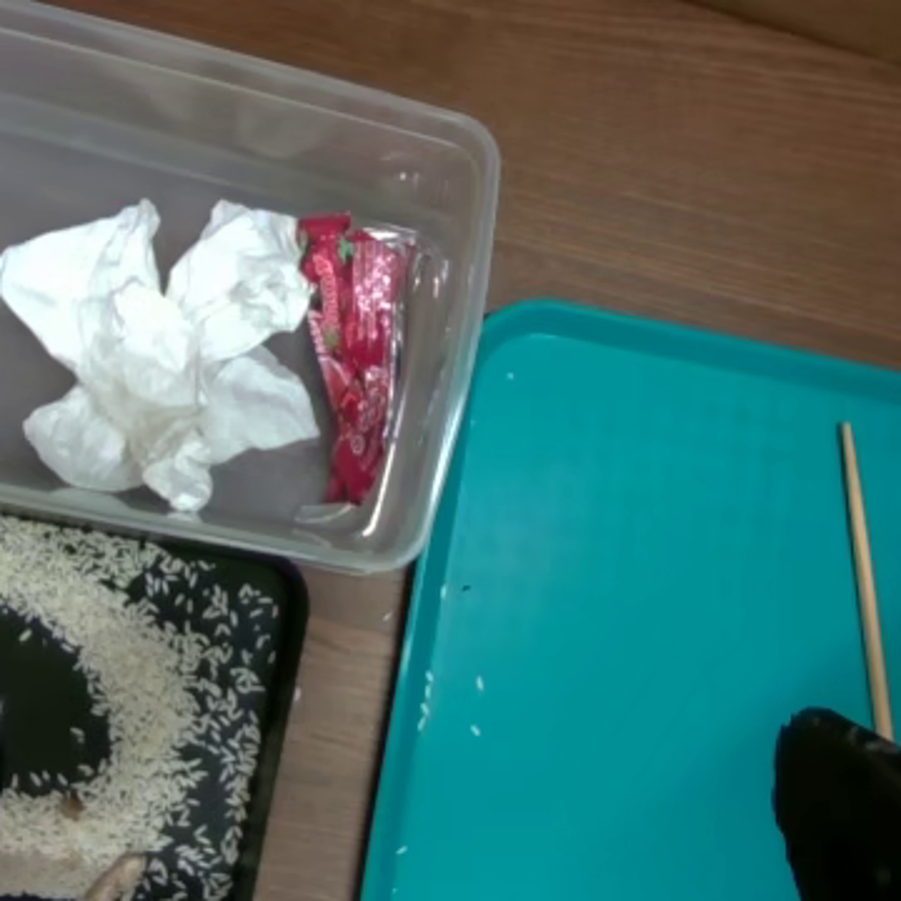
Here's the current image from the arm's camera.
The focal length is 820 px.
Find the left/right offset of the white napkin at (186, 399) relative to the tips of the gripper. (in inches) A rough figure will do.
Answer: left: 4 inches
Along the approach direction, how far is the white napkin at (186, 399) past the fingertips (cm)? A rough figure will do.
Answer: 26 centimetres
